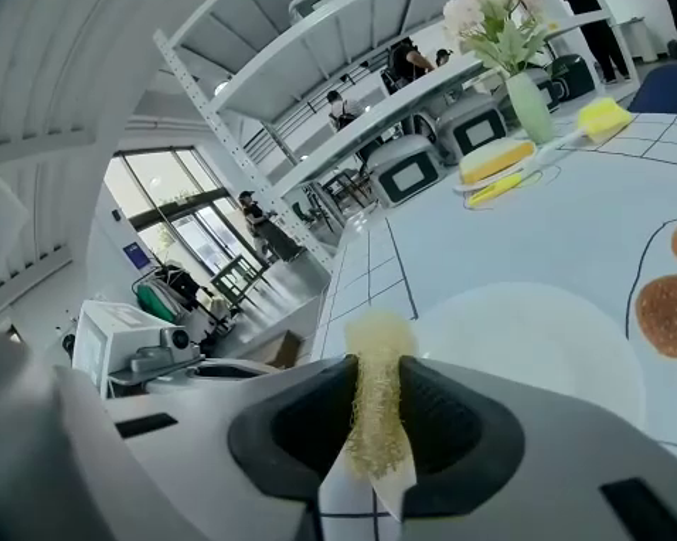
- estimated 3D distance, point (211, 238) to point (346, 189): 318.2 cm
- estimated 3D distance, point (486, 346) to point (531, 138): 37.6 cm
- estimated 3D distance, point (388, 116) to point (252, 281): 402.0 cm
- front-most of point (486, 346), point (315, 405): point (315, 405)
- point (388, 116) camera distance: 60.4 cm
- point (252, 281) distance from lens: 411.3 cm
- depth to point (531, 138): 22.8 cm
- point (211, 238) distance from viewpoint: 456.1 cm
